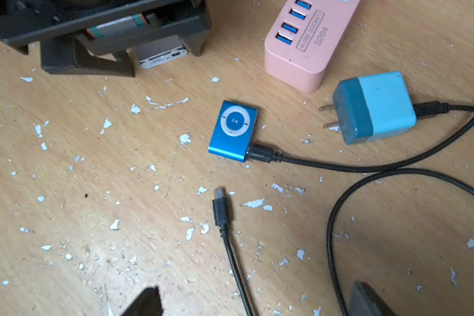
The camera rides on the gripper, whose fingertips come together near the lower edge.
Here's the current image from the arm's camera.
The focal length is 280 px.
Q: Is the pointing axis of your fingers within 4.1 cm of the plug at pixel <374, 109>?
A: No.
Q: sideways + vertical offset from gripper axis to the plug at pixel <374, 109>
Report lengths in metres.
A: right by 0.085 and up by 0.021
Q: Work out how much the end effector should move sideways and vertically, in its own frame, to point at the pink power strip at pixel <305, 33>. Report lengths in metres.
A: right by 0.040 and up by 0.062
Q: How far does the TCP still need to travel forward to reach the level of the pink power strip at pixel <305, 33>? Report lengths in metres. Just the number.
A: 0.154
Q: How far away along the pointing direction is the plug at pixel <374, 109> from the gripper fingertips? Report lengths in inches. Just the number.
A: 4.6
